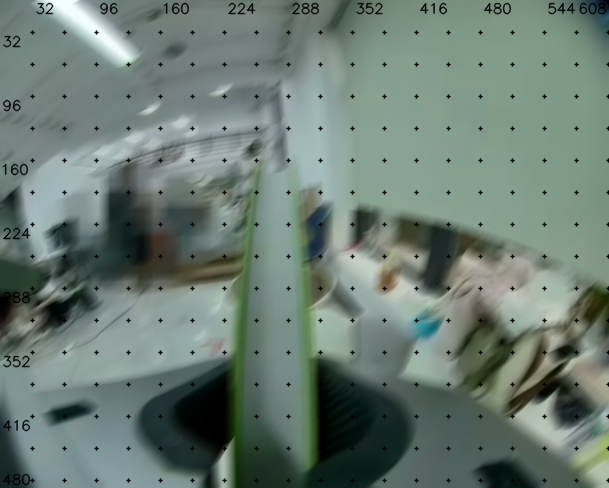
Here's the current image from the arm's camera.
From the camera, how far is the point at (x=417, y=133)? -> 0.855 metres.
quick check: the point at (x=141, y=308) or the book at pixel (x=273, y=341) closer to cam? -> The book at pixel (x=273, y=341).
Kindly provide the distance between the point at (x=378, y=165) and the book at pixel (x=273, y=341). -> 1.414 metres.
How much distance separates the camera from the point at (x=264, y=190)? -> 0.121 metres.
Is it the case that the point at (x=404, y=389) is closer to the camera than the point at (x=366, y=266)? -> Yes.
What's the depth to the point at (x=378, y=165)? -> 1.242 metres.
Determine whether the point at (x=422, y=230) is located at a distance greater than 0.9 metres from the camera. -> Yes.
